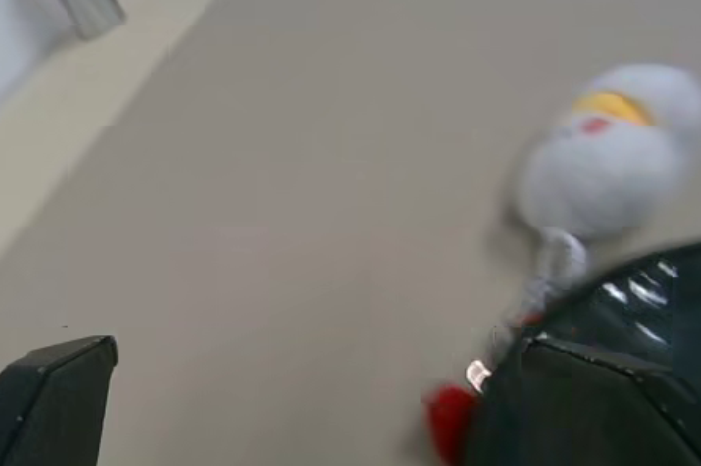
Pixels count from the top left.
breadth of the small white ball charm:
4.8 cm
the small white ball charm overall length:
7.8 cm
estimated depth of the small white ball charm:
22.4 cm
